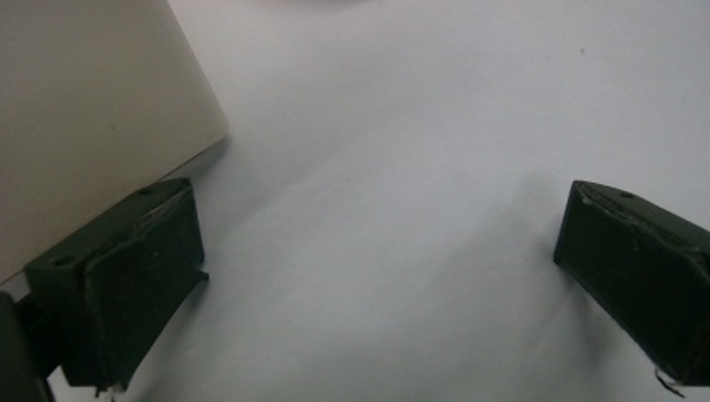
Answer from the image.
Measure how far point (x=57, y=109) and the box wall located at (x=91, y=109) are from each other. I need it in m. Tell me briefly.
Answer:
Somewhere around 0.006 m.
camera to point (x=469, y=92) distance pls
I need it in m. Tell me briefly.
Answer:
Depth: 0.120 m.
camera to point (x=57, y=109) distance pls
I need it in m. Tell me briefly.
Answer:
0.074 m or so.
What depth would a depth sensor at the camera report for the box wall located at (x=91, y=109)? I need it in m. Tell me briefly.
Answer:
Depth: 0.079 m.
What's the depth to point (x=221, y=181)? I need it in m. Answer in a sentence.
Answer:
I'd say 0.104 m.
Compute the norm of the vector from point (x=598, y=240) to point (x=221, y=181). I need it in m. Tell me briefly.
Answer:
~0.093 m
